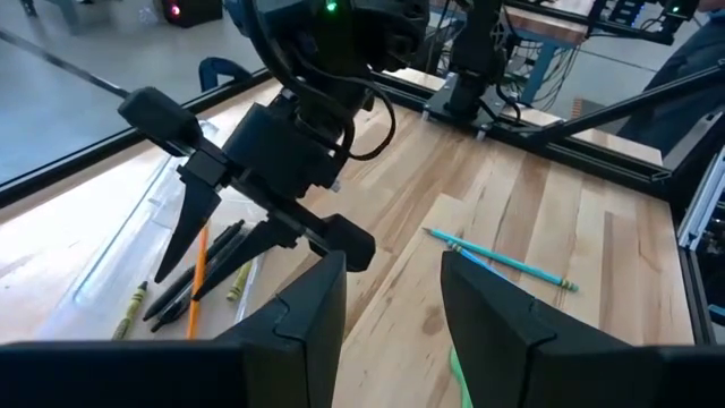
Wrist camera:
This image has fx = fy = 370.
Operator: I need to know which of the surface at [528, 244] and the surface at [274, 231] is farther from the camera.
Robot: The surface at [528, 244].
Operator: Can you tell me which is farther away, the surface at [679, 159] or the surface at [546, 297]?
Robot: The surface at [679, 159].
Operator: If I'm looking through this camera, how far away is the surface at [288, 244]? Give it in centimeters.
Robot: Around 25.7cm.
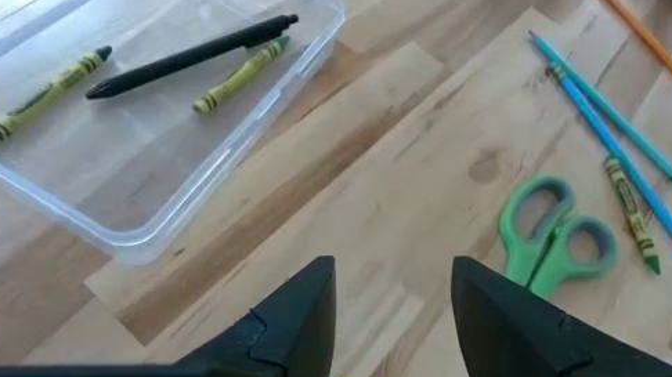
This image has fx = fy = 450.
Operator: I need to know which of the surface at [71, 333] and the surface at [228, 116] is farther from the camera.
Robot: The surface at [228, 116].
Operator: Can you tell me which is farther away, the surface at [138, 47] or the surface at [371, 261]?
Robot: The surface at [138, 47].
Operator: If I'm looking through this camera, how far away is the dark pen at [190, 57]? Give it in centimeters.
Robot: Around 28.7cm.
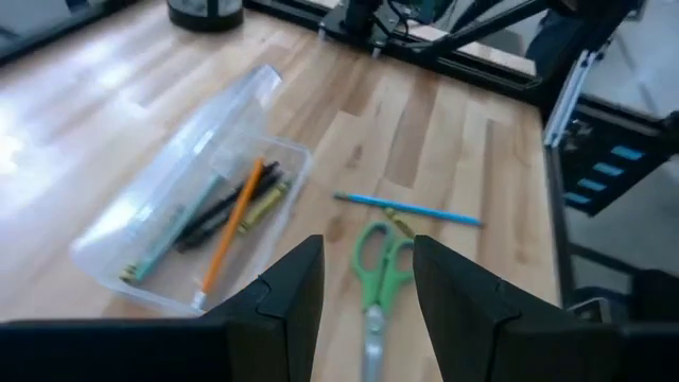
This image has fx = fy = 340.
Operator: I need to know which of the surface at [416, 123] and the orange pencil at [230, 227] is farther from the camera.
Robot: The surface at [416, 123].
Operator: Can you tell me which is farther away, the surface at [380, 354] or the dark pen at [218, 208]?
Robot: The dark pen at [218, 208].
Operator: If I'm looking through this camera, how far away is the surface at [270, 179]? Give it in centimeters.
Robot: Around 39.2cm.
